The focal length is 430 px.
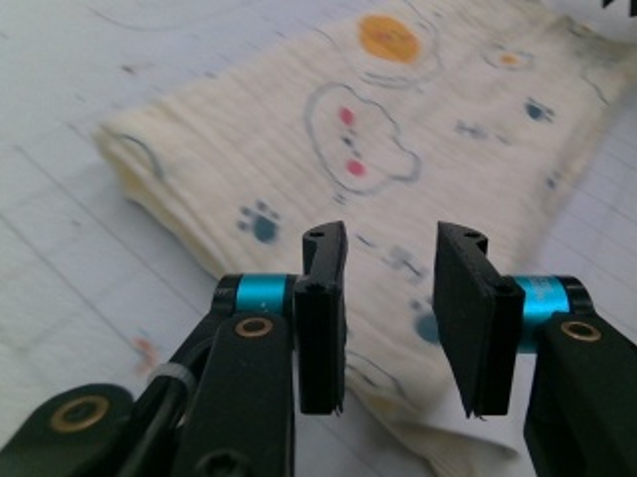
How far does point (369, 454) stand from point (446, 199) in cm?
10.5

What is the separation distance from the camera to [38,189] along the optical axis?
155 millimetres

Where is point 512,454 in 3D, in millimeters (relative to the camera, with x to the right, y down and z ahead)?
(56, 63, 121)

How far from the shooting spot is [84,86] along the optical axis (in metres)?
0.190

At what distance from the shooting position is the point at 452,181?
0.606 ft

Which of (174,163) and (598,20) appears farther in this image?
(598,20)

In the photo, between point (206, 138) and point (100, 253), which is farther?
point (206, 138)

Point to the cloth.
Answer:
(325, 130)

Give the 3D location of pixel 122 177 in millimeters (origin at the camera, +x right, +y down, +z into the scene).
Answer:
(-68, -21, 155)

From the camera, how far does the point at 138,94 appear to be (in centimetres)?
19.1

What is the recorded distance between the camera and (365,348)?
13.5 cm

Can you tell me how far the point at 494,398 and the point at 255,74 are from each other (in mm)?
170

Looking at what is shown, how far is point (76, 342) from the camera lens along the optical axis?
0.125 meters

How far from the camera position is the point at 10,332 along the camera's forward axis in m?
0.125

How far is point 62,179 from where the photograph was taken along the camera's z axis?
159 mm

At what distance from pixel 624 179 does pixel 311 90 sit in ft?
0.524

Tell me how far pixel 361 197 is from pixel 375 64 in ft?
0.305

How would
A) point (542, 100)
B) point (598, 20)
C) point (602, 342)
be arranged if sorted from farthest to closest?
point (598, 20)
point (542, 100)
point (602, 342)
